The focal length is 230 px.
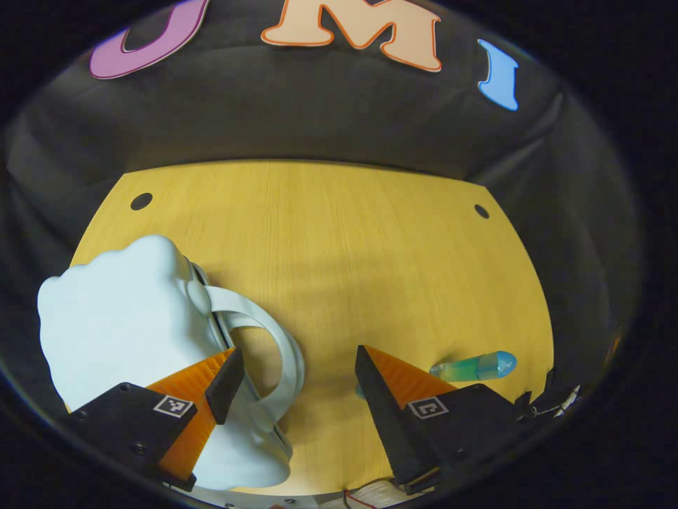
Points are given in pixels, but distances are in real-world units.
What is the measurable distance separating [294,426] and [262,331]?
16.5cm

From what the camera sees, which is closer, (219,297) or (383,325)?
(219,297)

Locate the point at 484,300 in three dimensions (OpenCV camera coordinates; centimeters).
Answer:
(31.5, 10.5, 40.3)

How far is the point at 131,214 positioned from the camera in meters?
0.313

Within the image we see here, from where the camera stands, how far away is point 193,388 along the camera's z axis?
3.07 inches

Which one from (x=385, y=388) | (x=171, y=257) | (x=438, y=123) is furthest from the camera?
(x=438, y=123)

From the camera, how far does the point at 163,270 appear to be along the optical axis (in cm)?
14.0

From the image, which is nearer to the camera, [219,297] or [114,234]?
[219,297]

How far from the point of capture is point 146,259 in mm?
136

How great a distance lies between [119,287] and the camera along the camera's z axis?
0.119m

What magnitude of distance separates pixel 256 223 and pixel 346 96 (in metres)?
0.333

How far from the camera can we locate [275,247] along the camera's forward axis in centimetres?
35.6

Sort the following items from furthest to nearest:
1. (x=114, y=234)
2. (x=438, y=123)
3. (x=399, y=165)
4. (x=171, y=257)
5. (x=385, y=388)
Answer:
(x=399, y=165)
(x=438, y=123)
(x=114, y=234)
(x=171, y=257)
(x=385, y=388)

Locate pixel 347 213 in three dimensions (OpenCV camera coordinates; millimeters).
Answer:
(17, -89, 430)

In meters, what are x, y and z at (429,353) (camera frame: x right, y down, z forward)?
(0.156, 0.181, 0.319)

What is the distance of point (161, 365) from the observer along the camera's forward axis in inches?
4.25

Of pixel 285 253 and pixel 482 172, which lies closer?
pixel 285 253

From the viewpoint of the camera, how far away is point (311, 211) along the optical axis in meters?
0.413

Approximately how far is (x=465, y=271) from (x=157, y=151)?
753 millimetres

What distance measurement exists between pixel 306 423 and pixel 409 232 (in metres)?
0.420

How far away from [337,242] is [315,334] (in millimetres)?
179

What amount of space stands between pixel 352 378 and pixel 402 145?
0.539 m

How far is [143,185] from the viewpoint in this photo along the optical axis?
356 mm
